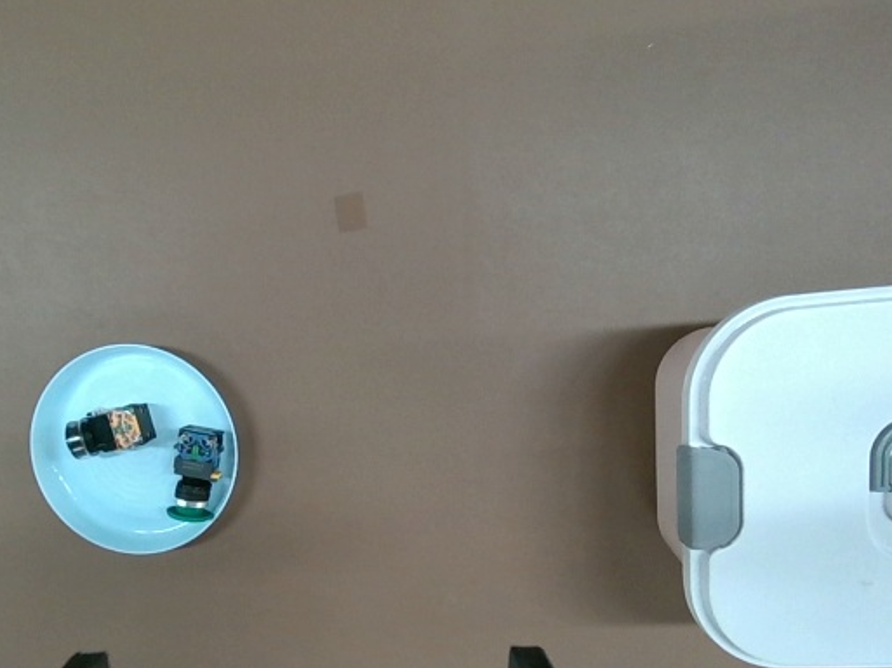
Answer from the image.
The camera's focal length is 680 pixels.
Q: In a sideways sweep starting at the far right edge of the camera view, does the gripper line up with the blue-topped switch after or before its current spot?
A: after
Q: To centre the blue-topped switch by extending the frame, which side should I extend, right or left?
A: left
